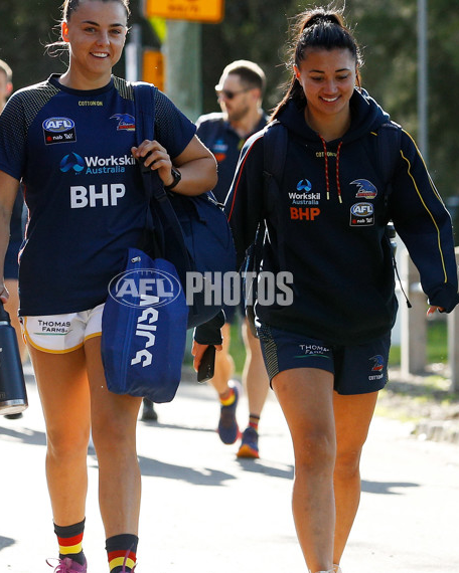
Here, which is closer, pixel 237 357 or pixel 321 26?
pixel 321 26

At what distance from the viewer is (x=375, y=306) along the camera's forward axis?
10.2m

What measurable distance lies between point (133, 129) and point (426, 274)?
1.20 metres

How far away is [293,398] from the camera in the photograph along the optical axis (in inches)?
391

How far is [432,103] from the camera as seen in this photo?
54226mm

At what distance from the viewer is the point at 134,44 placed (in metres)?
28.0

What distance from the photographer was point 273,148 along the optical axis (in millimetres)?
10244

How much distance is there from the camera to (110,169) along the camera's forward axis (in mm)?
9591

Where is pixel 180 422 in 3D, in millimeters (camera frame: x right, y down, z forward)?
(-350, 977, 21341)

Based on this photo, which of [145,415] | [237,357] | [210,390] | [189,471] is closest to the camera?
[189,471]

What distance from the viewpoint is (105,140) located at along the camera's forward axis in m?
9.62

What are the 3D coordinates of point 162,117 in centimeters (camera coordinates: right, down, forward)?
(-22, -57, 1000)

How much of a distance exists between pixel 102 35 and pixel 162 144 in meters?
0.49

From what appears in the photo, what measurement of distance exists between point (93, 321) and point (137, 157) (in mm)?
552

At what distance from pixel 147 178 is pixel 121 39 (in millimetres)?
521

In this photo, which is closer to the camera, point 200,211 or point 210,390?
point 200,211

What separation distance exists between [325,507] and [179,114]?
1.48 m

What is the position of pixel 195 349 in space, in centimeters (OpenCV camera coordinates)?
(-12, 23, 1073)

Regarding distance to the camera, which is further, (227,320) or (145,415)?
(145,415)

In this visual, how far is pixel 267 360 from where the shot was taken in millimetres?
10345

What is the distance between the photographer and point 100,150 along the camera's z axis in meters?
9.58

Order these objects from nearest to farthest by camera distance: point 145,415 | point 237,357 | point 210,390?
point 145,415
point 210,390
point 237,357

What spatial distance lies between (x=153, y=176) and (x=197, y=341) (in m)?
1.10
